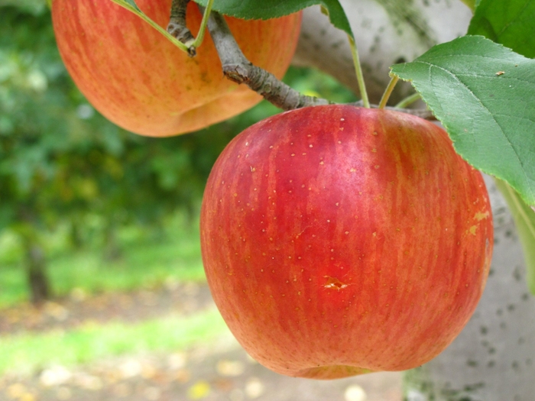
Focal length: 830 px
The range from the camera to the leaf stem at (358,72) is 24 centimetres.
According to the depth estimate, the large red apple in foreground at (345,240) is 21 centimetres from the camera.
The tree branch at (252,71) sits 23 centimetres from the camera.
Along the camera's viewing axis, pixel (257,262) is 22 centimetres out.
